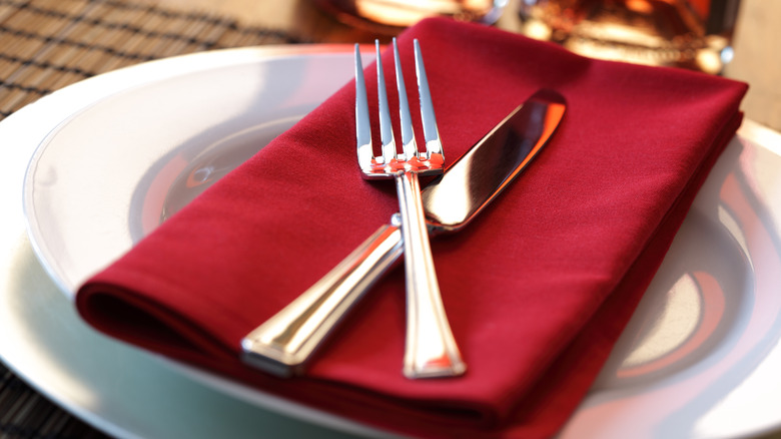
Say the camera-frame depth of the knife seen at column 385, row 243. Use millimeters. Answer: 496 millimeters.
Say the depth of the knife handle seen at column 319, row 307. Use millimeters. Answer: 453 millimeters.
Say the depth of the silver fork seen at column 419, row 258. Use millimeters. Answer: 482 millimeters.
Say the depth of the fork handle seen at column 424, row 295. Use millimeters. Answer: 464 millimeters.
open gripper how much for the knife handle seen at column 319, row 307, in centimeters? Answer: 1.8 centimeters.
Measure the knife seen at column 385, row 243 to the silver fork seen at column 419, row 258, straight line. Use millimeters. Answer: 21 millimeters.
